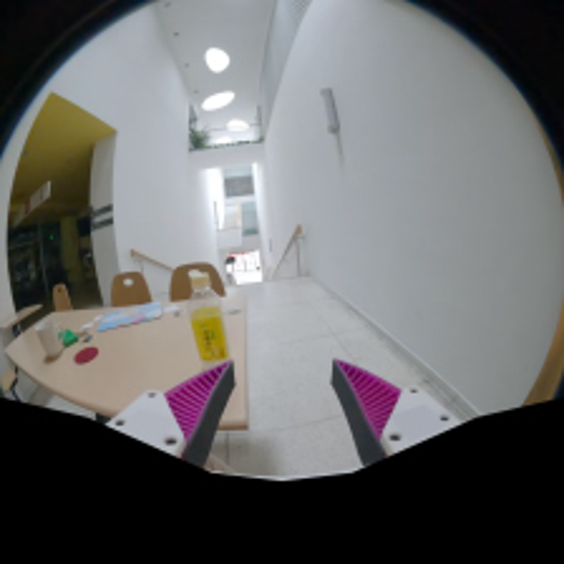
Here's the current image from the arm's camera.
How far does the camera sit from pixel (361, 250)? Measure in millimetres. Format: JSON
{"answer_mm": 1951}

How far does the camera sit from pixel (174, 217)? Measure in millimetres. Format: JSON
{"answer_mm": 5357}

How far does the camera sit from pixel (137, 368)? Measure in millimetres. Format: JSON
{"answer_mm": 351}

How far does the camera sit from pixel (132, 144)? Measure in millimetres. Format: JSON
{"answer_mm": 2897}

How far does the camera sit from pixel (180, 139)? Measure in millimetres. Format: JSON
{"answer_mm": 5143}

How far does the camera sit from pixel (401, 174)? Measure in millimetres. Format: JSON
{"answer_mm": 1156}

